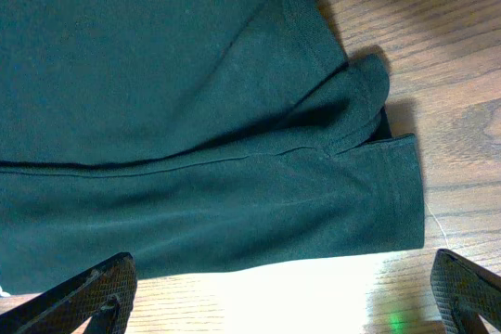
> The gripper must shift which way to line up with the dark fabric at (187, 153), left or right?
Left, as far as I can tell.
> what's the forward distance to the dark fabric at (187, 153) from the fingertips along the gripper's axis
0.148 metres along the approach axis.
